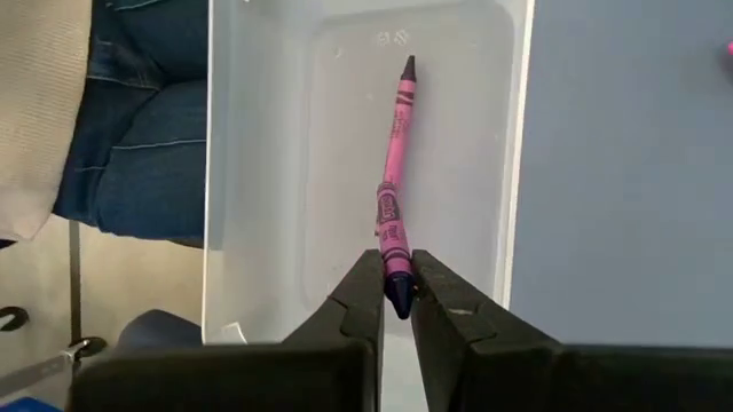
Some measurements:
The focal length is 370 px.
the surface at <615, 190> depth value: 0.16 m
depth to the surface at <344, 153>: 0.20 m
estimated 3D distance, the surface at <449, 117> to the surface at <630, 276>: 0.10 m
